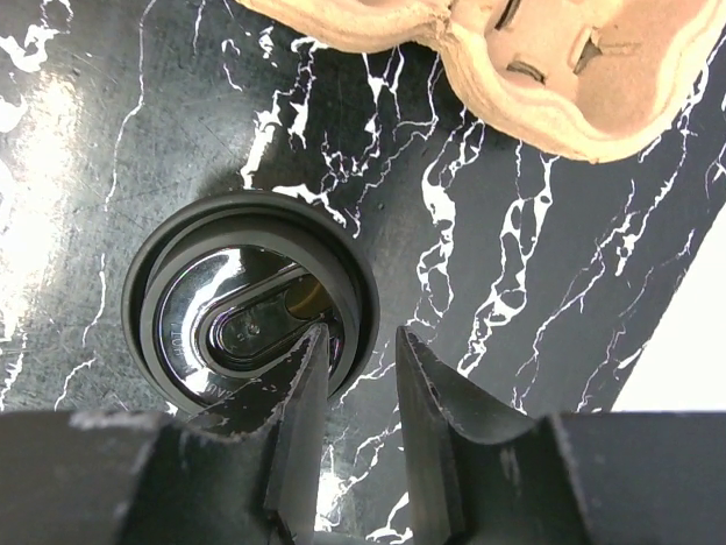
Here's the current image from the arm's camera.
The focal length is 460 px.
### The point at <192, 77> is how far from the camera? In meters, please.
0.218

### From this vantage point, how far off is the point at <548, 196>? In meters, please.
0.264

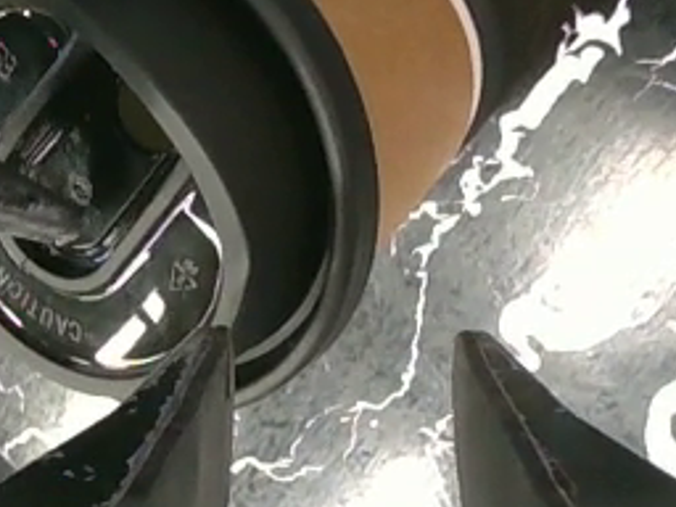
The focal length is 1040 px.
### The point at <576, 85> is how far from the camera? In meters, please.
0.224

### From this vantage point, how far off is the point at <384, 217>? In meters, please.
0.179

